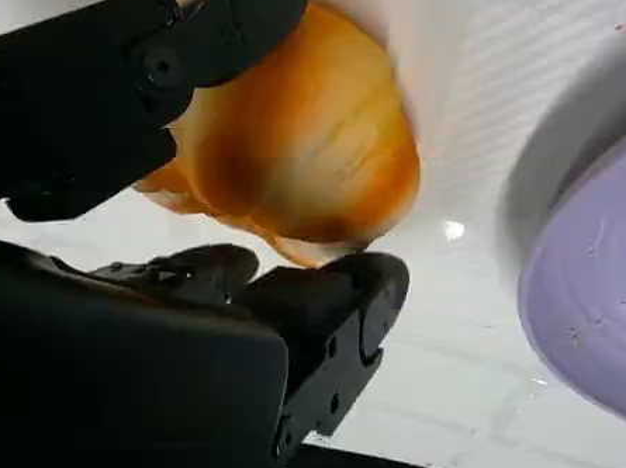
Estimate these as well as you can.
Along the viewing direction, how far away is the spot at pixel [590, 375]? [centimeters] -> I'd estimate 20.6 centimeters.
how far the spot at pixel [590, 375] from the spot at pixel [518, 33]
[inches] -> 5.3 inches
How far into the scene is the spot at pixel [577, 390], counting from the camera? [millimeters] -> I'd estimate 205 millimeters.
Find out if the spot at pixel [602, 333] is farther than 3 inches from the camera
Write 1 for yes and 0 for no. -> 1
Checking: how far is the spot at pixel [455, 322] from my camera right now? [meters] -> 0.242 meters from the camera.
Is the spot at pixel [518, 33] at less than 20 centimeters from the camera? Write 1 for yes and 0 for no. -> 1
